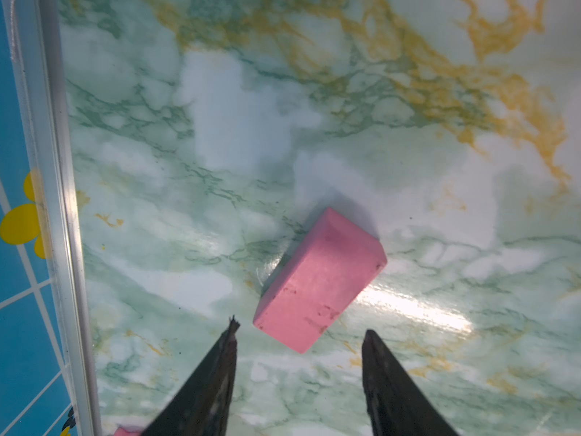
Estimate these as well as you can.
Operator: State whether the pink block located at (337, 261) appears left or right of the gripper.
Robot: My answer: right.
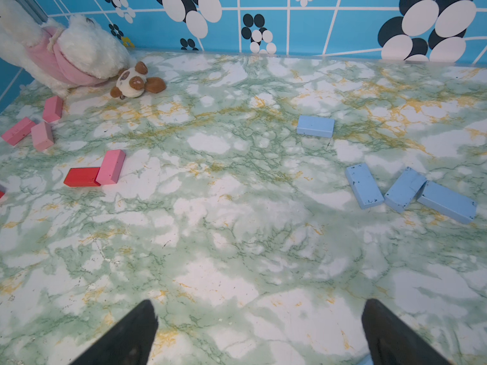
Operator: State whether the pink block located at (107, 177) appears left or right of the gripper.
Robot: My answer: left.
